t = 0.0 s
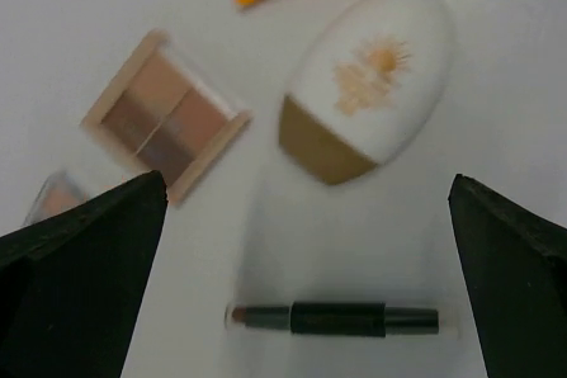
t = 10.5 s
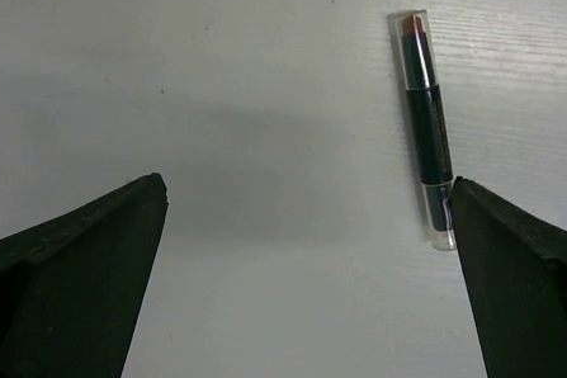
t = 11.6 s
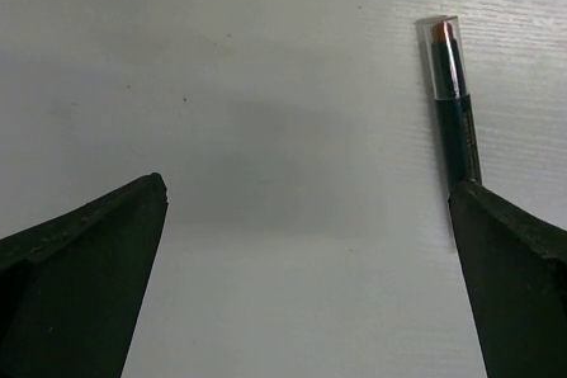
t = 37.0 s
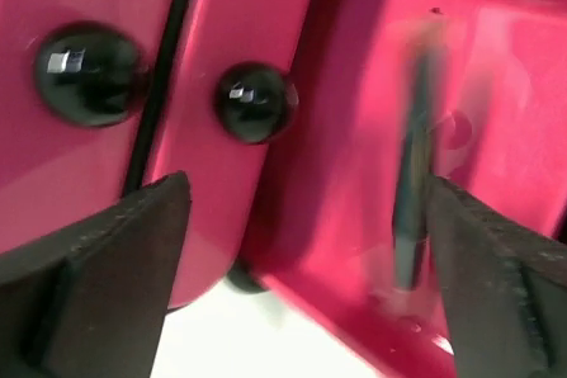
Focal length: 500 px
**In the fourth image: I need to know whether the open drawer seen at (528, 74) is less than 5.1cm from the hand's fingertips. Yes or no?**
no

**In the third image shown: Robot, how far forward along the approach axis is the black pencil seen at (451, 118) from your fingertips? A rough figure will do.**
About 7cm, forward only.

